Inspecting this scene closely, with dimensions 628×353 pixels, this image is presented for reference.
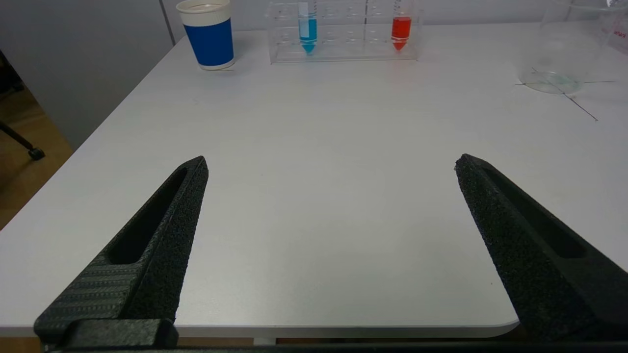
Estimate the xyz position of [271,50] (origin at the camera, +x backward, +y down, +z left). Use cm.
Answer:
(-51.9, -20.4, 6.5)

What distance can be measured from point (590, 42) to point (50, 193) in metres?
0.635

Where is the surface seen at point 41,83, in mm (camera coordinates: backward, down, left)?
(-833, -242, 716)

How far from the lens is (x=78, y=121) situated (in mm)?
918

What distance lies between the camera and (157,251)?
78mm

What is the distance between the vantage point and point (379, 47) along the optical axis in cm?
51.6

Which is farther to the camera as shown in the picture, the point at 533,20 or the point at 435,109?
the point at 533,20

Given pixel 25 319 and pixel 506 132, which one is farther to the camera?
pixel 506 132

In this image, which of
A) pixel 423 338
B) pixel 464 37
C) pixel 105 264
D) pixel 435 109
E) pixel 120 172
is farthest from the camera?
pixel 464 37

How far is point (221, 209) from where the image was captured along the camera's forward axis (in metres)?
0.291

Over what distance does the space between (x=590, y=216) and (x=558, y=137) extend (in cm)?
11.7

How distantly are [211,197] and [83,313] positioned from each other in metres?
0.245

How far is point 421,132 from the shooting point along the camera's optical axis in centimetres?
36.3

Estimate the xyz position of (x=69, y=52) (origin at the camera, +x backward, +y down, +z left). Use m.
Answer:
(-0.765, -0.298, 0.588)

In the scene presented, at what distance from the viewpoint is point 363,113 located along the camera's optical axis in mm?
398

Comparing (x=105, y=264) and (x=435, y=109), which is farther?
(x=435, y=109)

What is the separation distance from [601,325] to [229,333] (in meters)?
0.206

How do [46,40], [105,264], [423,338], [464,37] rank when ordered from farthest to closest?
1. [46,40]
2. [464,37]
3. [423,338]
4. [105,264]

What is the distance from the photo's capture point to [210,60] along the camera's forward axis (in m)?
0.500

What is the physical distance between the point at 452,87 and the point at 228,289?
38.8 cm

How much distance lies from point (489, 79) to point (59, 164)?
179.9cm

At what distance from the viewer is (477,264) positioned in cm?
23.7

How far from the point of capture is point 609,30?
0.376m
